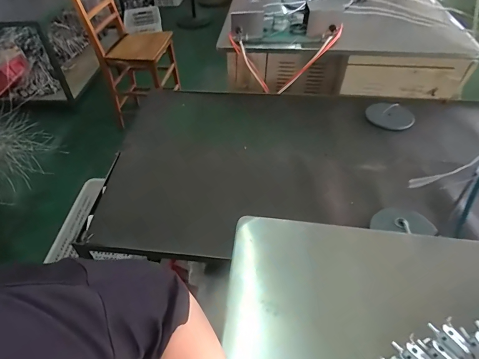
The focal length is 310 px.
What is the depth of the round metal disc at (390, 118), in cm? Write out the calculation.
Edge pixels: (365, 115), (415, 118)
Physical size ≈ 17.5 cm
Apparent size = √((415 - 365)² + (118 - 115)²) = 50 px
Depth = focal length · physical size / apparent size = 310 · 17.5 / 50 = 108.5 cm
